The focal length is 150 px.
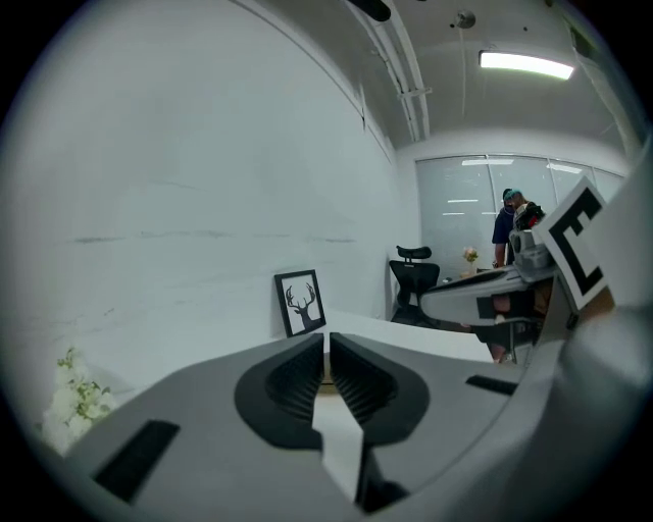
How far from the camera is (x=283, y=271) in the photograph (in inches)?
18.80

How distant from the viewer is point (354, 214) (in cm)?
88.0

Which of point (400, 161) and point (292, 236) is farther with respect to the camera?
point (400, 161)

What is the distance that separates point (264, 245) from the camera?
0.419 m

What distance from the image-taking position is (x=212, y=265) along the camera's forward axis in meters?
0.305

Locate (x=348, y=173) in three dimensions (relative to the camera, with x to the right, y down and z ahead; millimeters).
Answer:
(122, -503, 808)

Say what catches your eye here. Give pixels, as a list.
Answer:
- person [515, 220]

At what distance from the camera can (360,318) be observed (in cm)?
57.4

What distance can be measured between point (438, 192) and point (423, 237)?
2.336ft

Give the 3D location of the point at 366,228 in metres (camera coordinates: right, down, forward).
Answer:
(0.276, -0.228, 1.042)

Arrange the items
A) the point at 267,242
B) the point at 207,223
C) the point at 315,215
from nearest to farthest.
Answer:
the point at 207,223 < the point at 267,242 < the point at 315,215

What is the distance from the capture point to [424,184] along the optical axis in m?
1.947

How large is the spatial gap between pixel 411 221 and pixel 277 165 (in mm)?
2213

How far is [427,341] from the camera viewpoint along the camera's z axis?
38.5 cm

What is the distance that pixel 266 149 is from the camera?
392 mm

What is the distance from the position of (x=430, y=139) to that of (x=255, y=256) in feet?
9.662

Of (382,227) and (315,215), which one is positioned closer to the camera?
(315,215)

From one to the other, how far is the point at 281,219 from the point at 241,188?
15.1 centimetres
